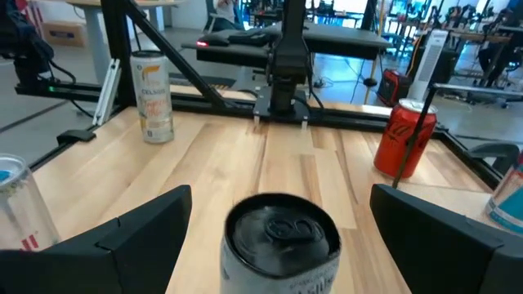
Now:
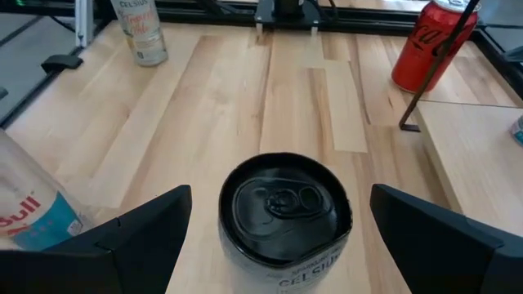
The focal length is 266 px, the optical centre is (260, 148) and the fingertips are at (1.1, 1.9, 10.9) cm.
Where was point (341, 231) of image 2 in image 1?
[332, 251]
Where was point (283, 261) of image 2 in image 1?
[281, 275]
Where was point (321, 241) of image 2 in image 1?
[315, 260]
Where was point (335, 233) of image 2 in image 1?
[327, 255]
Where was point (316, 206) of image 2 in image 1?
[310, 233]
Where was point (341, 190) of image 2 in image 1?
[331, 222]
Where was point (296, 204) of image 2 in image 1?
[292, 230]
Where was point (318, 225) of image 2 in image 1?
[311, 249]
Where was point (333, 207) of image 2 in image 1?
[324, 236]
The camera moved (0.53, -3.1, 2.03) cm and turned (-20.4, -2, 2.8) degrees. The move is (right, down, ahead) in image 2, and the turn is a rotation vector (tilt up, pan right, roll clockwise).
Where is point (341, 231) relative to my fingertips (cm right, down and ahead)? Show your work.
In image 1: (332, 251)
Lens distortion: small
Corrected for the turn = (332, 251) rotated by (20.4, 2, -2.8) degrees = (339, 149)
Parallax in y = 149 − 231 = -82 px
Pixels from centre = 149 − 148 = 1 px
Depth = (focal length × move down − pixels from centre × move ahead) / parallax = (266 × (-3.1) − 1 × 2.03) / (-82) = (-824.6 − 2.03) / (-82) = -826.63 / (-82) = 10.1 cm
Right of the camera = (x − centre x) × depth / focal length = (341 − 260) × 10.1 / 266 = 3.1 cm
Down from the camera = (y − centre y) × depth / focal length = (231 − 148) × 10.1 / 266 = 3.2 cm
From the fingertips = (right, down, depth) − fingertips = (3.1, 3.2, 10.1) − (1.1, 1.9, 10.9) = (2.0, 1.3, -0.8) cm
Between the fingers? maybe
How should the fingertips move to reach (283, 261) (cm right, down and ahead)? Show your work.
In image 1: (281, 275)
Lens distortion: small
Corrected for the turn = (281, 275) rotated by (20.4, 2, -2.8) degrees = (291, 171)
Parallax in y = 171 − 261 = -90 px
Pixels from centre = 171 − 148 = 23 px
Depth = (focal length × move down − pixels from centre × move ahead) / parallax = (266 × (-3.1) − 23 × 2.03) / (-90) = (-824.6 − 46.69) / (-90) = -871.29 / (-90) = 9.7 cm
Right of the camera = (x − centre x) × depth / focal length = (283 − 260) × 9.7 / 266 = 0.8 cm
Down from the camera = (y − centre y) × depth / focal length = (261 − 148) × 9.7 / 266 = 4.1 cm
From the fingertips = (right, down, depth) − fingertips = (0.8, 4.1, 9.7) − (1.1, 1.9, 10.9) = (-0.3, 2.2, -1.2) cm
Between the fingers? maybe
